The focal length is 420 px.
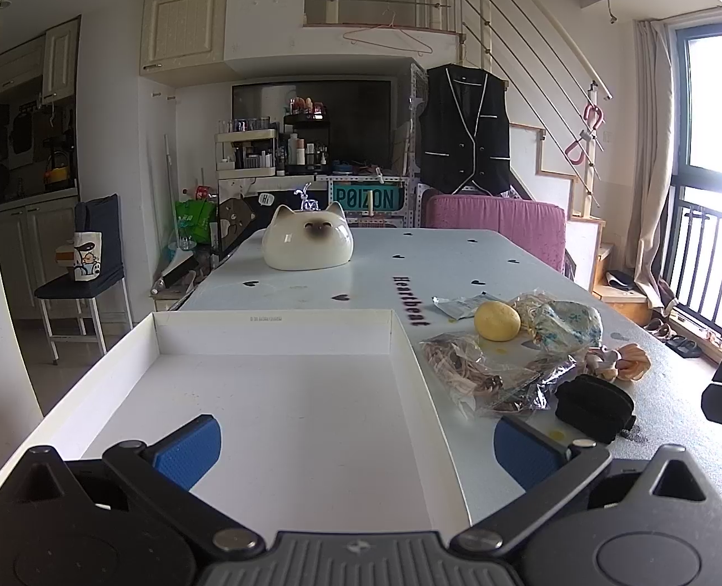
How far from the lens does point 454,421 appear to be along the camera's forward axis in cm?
33.0

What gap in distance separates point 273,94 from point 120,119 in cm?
90.5

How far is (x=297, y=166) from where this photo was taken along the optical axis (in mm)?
2082

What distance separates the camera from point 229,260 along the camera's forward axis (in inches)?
32.85

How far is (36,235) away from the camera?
6.392ft

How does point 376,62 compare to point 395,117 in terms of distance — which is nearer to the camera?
point 376,62

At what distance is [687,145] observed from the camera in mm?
2081

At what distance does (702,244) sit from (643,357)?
261.6cm

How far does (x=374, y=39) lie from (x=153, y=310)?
186.3cm

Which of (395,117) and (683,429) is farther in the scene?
(395,117)

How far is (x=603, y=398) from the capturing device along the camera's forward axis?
0.299m

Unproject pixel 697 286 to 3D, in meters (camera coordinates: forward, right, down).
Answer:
(2.109, 2.263, -0.092)

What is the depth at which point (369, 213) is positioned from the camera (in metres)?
2.068

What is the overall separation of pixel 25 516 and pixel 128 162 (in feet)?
7.599

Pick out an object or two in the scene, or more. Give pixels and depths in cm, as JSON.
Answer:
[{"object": "white tray", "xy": [270, 316], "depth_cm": 42.8}]

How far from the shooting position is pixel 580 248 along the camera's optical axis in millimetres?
2164

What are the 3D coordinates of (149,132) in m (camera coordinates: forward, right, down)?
(1.954, -1.158, -0.903)

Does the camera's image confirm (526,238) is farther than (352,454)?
Yes
